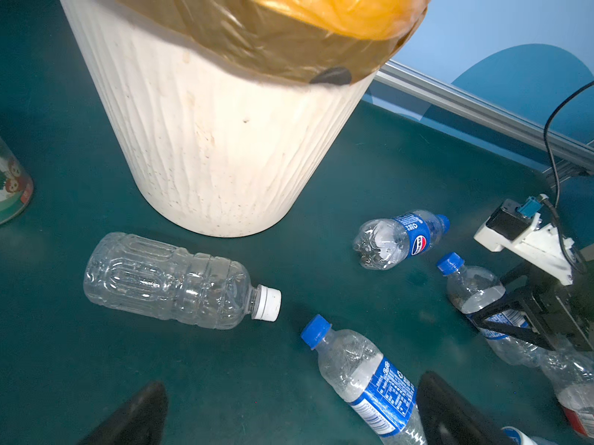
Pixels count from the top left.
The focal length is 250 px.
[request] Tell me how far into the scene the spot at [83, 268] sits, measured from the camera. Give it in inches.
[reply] Looks like 8.9 in.
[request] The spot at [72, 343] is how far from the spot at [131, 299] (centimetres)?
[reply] Around 7.0 cm.
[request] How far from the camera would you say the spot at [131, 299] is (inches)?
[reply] Roughly 7.4 in.
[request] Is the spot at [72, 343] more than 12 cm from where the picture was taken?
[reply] Yes.
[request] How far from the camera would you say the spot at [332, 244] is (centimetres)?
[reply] About 33.4 cm from the camera.
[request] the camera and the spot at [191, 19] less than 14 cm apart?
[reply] Yes.
